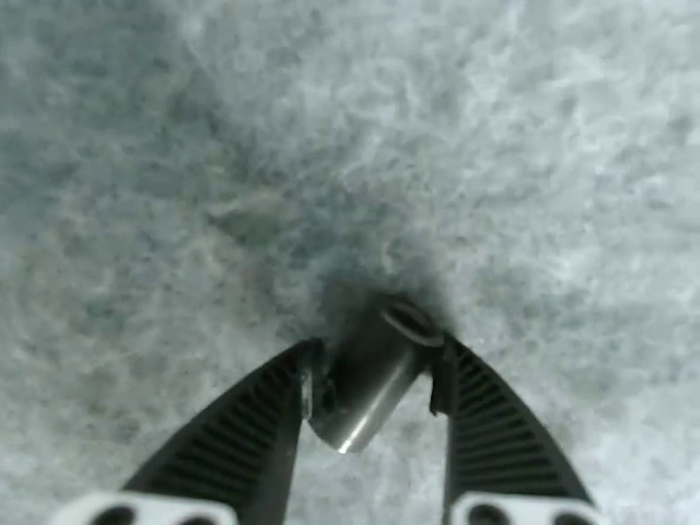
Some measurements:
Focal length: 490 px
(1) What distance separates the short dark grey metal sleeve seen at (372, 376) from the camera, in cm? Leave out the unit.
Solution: 10.6
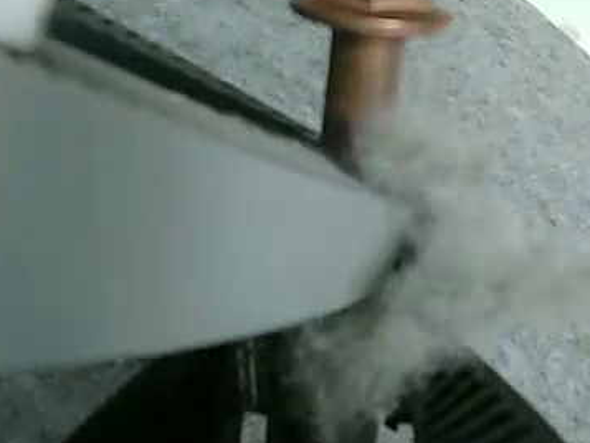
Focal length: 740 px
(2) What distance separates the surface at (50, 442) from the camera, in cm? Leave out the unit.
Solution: 18.9
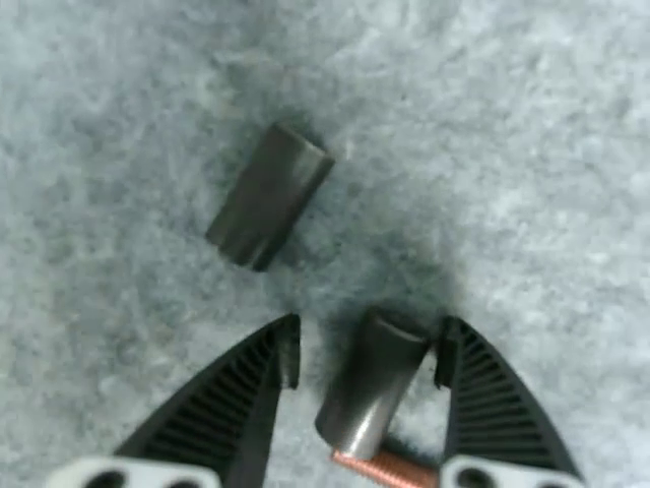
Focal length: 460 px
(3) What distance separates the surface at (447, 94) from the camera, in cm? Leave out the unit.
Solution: 10.9
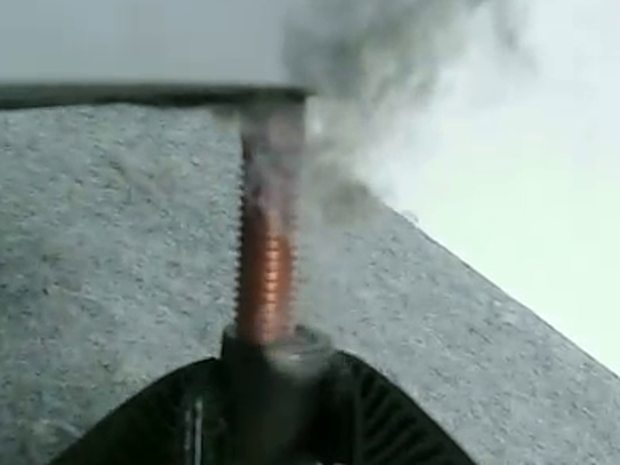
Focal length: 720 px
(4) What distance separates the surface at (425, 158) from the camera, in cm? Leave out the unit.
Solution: 48.2
